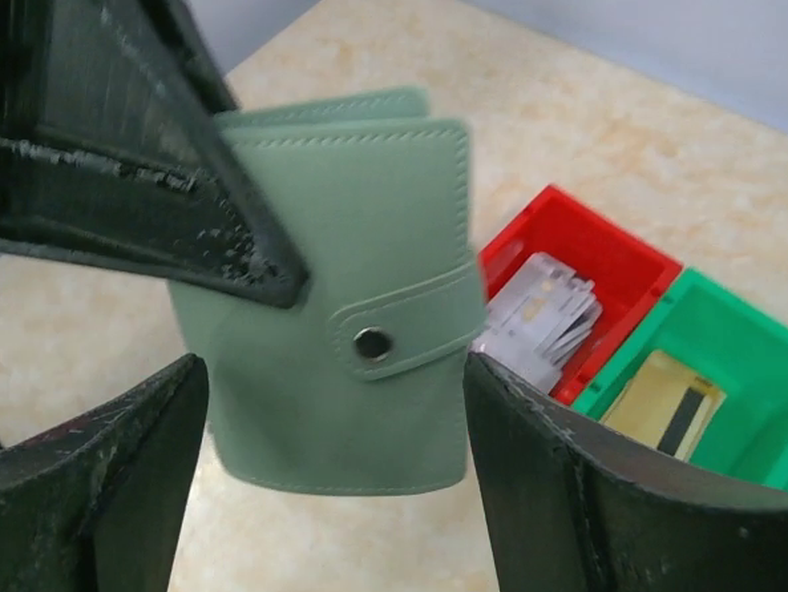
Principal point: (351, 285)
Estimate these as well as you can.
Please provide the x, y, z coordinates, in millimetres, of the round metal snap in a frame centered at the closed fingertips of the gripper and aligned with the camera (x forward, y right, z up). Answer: -4, 9, 7
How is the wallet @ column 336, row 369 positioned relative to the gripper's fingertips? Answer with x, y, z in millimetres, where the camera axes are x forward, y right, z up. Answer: 0, 0, -1
